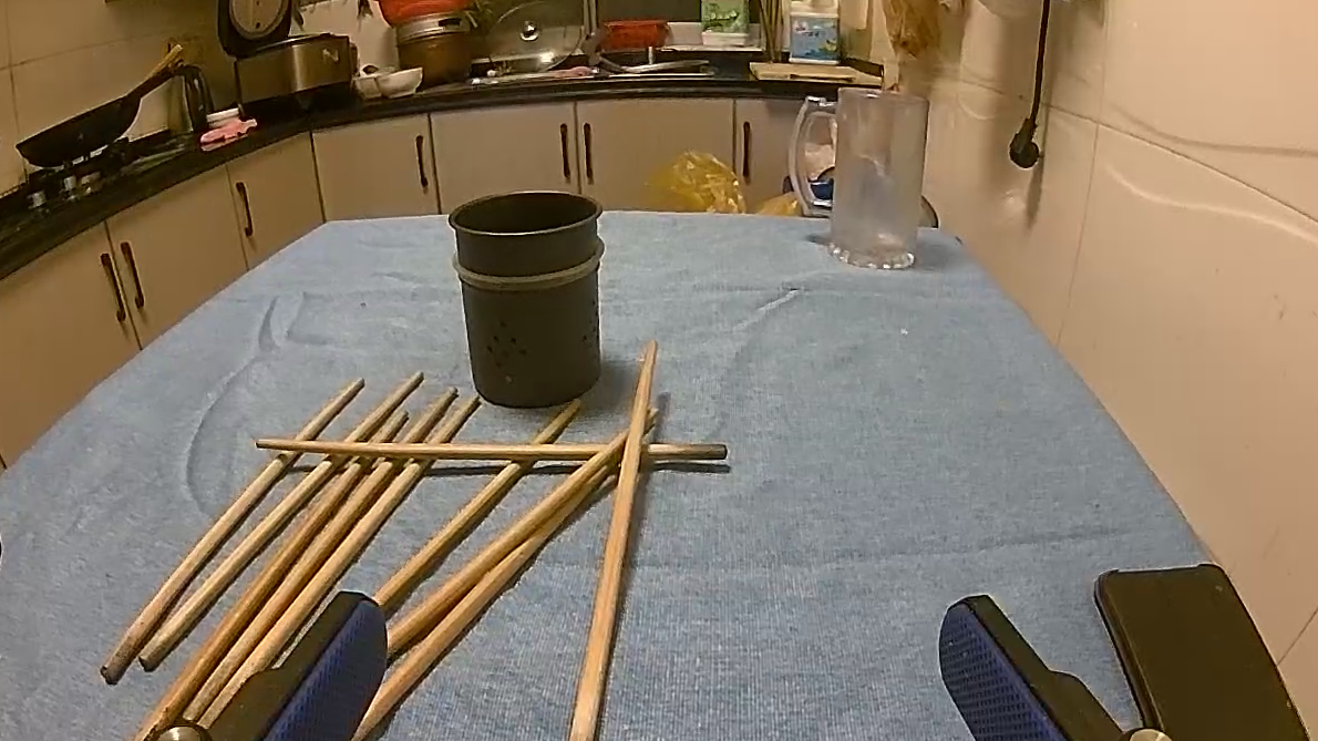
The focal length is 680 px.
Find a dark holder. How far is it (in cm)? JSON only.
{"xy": [524, 249], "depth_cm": 31.9}
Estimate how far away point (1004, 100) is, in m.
0.754
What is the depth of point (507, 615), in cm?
24.0
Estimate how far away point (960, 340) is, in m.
0.441
